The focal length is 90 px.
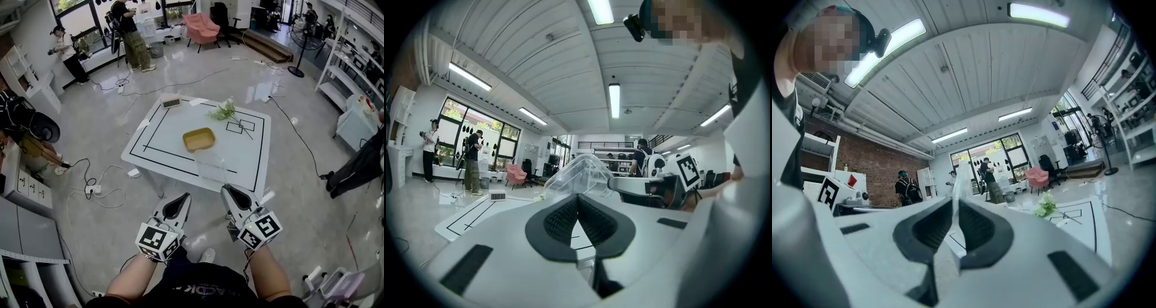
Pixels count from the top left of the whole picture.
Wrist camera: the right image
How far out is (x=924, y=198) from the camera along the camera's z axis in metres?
3.183

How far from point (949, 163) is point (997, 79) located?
146.60 inches

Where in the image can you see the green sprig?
[1046, 205]

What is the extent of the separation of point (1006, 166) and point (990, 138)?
1484 mm

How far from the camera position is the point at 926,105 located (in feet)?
6.553

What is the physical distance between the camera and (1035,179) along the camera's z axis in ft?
8.388

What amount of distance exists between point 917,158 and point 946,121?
2.178m

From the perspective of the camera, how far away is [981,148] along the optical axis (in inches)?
178.31

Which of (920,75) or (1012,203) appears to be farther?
(1012,203)

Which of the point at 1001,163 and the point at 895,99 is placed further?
the point at 1001,163

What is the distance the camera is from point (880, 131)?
7.160 feet

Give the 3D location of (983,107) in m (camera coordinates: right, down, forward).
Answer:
(0.565, -1.353, 2.564)

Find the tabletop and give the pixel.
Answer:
[1087, 217]

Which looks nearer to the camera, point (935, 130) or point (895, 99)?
point (895, 99)

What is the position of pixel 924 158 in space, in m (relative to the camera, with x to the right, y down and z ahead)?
(-1.851, 0.228, 4.261)

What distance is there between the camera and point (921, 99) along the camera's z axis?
1.787 meters

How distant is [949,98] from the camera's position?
200.6 centimetres

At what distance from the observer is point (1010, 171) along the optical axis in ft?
13.229

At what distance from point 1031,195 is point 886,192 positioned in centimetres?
430.5

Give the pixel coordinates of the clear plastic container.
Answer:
[962, 182]
